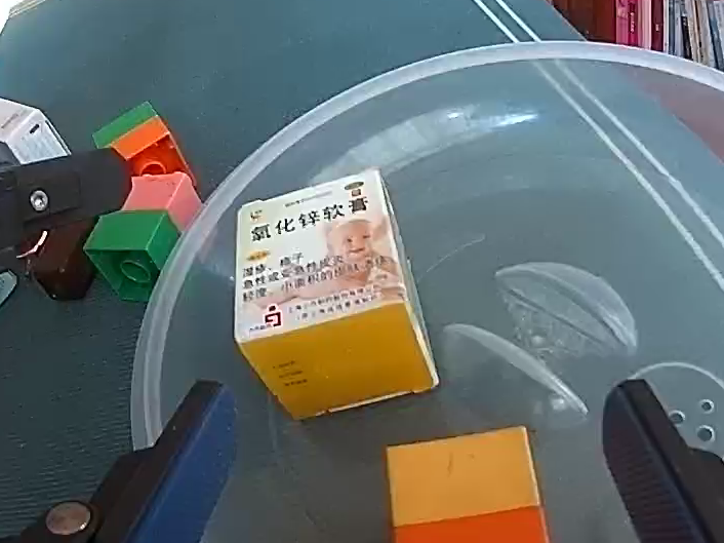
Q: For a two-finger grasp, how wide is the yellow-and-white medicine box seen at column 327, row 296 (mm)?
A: roughly 46mm
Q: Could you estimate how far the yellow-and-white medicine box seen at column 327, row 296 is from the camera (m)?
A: Roughly 0.152m.
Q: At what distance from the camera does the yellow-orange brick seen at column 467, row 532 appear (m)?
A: 0.117m.
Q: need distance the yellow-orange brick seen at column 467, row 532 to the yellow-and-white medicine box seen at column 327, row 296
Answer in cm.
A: About 6.5cm apart.
